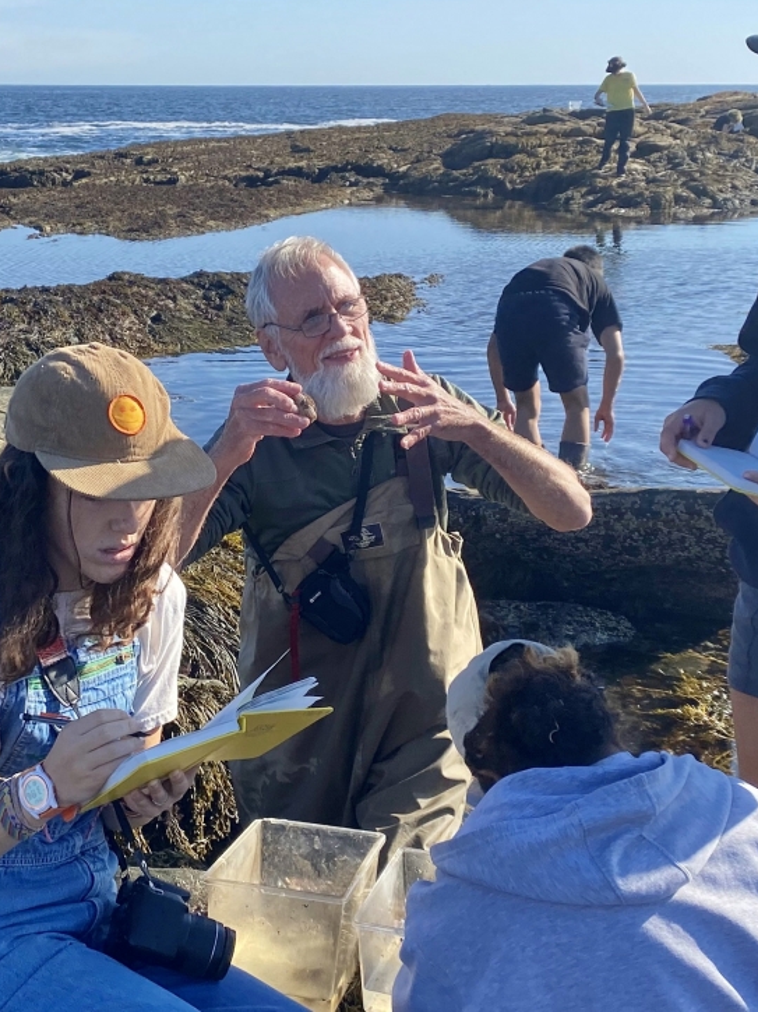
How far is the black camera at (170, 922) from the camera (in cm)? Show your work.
Edges: (113, 911), (234, 947)
True span ~ 24.4 cm
Span in the image = sqrt((234 - 113)**2 + (947 - 911)**2) = 126 px
Focal length ~ 1190 px
Depth = focal length * true span / span in the image = 1190 * 24.4 / 126 = 230.4 cm
